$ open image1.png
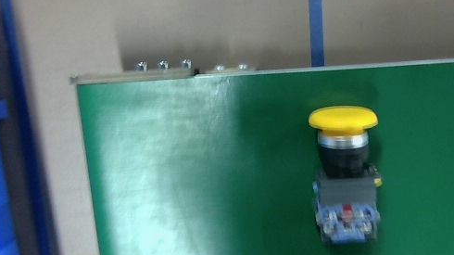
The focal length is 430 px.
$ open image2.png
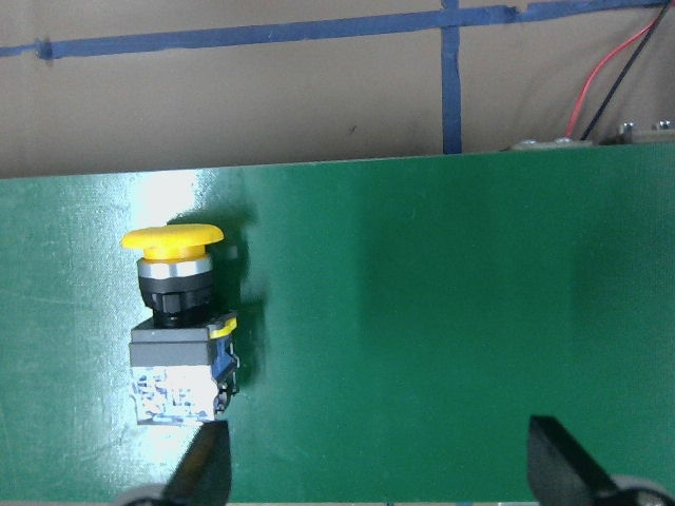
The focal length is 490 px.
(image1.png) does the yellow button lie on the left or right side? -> Right
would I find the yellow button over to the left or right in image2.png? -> Left
